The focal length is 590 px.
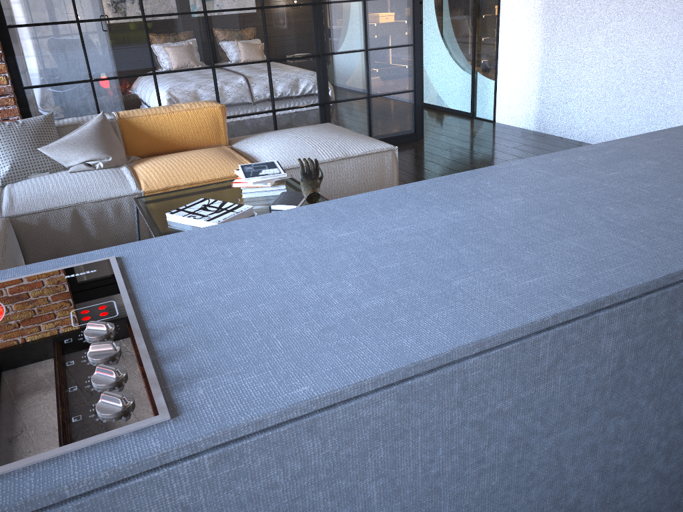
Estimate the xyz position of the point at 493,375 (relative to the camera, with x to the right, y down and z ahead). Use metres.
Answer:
(0.19, 0.15, 0.75)

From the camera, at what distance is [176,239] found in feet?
3.62

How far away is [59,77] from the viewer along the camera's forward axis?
155 inches

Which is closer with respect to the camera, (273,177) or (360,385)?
(360,385)

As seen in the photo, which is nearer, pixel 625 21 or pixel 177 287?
pixel 177 287

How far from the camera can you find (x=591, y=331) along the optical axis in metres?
0.81

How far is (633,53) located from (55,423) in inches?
185

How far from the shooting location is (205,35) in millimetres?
4245

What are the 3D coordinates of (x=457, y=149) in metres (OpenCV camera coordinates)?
(0.97, -0.92, 4.93)

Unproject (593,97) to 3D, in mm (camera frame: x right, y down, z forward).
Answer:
(2006, -1289, 4700)

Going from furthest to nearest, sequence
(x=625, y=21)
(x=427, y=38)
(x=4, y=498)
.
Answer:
(x=427, y=38) → (x=625, y=21) → (x=4, y=498)

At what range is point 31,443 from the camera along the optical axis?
23.4 inches

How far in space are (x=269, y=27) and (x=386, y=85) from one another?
3.68 ft

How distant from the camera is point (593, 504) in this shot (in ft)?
3.19

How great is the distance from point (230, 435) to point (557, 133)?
16.7ft

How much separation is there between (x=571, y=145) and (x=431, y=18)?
95.8 inches

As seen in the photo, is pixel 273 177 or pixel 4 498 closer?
pixel 4 498

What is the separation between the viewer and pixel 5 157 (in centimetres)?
325

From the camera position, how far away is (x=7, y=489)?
21.4 inches

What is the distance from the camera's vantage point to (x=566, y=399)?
839 mm

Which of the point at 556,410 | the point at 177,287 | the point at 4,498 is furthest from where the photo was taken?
the point at 177,287

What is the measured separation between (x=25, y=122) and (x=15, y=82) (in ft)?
2.12

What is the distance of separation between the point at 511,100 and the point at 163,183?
11.9 feet
